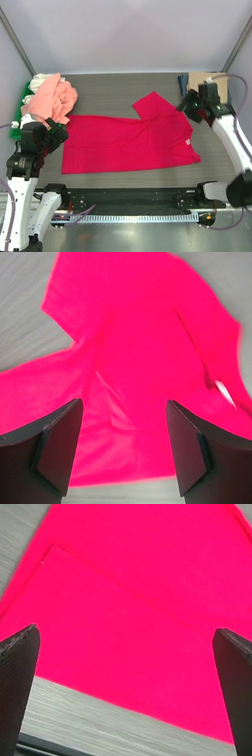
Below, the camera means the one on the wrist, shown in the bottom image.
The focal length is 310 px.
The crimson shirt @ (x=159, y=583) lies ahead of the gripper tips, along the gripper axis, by 181 mm.
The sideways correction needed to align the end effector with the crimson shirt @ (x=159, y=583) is 35 mm to the right.
